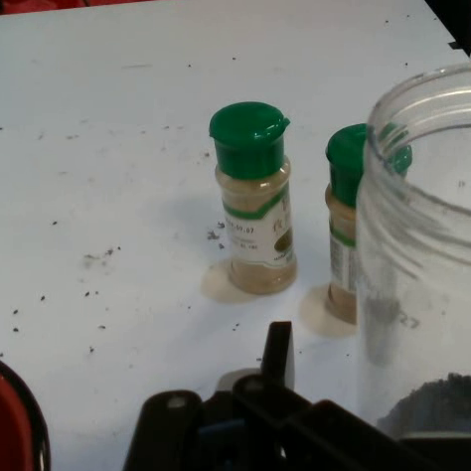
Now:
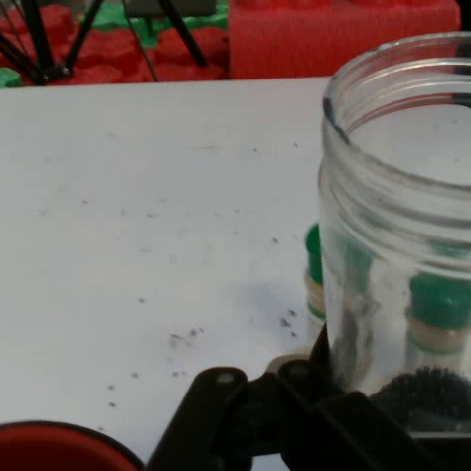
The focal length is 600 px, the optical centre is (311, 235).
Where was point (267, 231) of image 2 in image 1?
[198, 146]
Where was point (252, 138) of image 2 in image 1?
[187, 55]
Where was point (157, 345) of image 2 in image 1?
[69, 267]
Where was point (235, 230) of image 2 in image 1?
[163, 147]
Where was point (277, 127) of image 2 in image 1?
[215, 43]
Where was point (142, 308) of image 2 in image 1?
[55, 231]
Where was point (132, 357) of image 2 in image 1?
[40, 280]
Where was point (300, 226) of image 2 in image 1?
hidden
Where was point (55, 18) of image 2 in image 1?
out of view
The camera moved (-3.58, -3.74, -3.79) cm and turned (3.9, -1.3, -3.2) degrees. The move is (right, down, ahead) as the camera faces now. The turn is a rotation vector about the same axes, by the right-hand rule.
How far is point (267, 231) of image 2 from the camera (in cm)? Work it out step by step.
Same point in image 1: (198, 146)
Lens distortion: small
With the camera's turn undone = (198, 146) rotated by (-3.9, 1.3, 3.2) degrees = (217, 182)
Disparity in x = 217 - 267 = -50 px
Pixels from centre = 217 - 311 = -94 px
Depth = (focal length · move right - pixels from centre · move ahead) / disparity = (600 · (-3.58) - (-94) · (-3.79)) / (-50) = (-2148 - 356.26) / (-50) = -2504.26 / (-50) = 50.1 cm
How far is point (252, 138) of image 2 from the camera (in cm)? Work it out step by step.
Same point in image 1: (187, 55)
Lens distortion: small
With the camera's turn undone = (187, 55) rotated by (-3.9, 1.3, 3.2) degrees = (212, 93)
Disparity in y = 93 - 138 = -45 px
Pixels from centre = 93 - 235 = -142 px
Depth = (focal length · move down - pixels from centre · move ahead) / disparity = (600 · (-3.74) - (-142) · (-3.79)) / (-45) = (-2244 - 538.18) / (-45) = -2782.18 / (-45) = 61.8 cm
